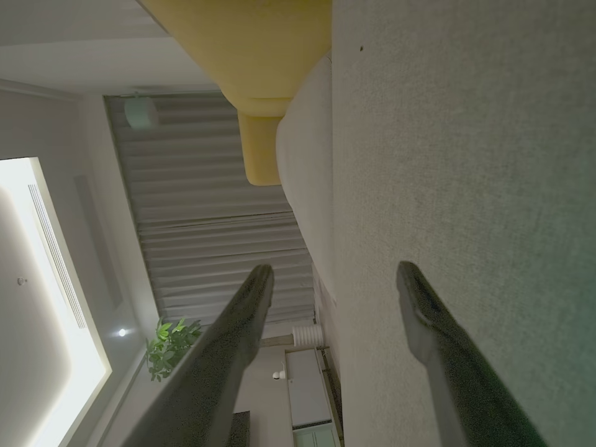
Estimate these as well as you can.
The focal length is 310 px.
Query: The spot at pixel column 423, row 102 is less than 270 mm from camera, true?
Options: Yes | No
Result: Yes
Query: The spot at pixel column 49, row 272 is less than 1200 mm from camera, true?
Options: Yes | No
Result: No
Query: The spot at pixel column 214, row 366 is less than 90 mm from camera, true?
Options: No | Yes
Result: Yes
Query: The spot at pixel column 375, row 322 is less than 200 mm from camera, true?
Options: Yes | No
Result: No
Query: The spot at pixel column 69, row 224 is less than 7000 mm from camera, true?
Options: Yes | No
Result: Yes
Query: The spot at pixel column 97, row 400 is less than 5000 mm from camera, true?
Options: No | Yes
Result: Yes
